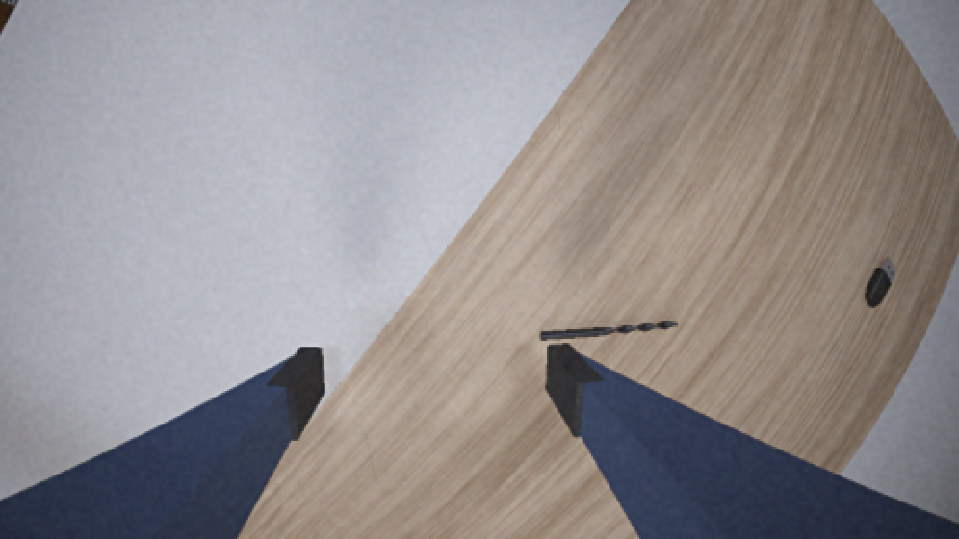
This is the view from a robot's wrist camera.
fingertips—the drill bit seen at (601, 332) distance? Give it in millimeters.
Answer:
roughly 81 millimeters
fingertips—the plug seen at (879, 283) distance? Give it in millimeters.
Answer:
roughly 249 millimeters
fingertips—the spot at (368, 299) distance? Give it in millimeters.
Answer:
roughly 56 millimeters
